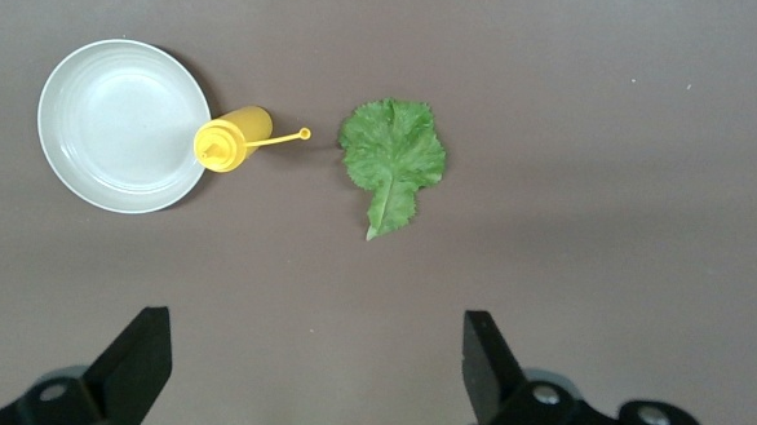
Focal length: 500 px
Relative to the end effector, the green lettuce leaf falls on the right.
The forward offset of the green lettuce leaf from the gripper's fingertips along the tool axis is 409 mm.
